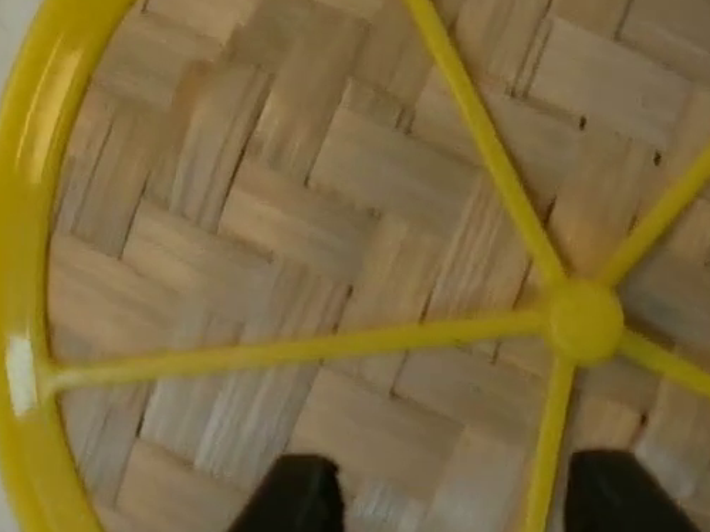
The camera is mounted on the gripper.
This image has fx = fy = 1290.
* **estimated 3D distance, the point at (129, 230) to the point at (514, 362):** 7.7 cm
* **range the lid @ (357, 151) to the point at (6, 453):** 9.0 cm
* **direct distance the point at (585, 233)–the point at (20, 12):** 12.0 cm
* **sensor-to-lid @ (357, 151) distance:** 23.9 cm
* **the point at (6, 453) range from camera:** 25.4 cm
* **estimated depth of the point at (342, 102):** 23.8 cm
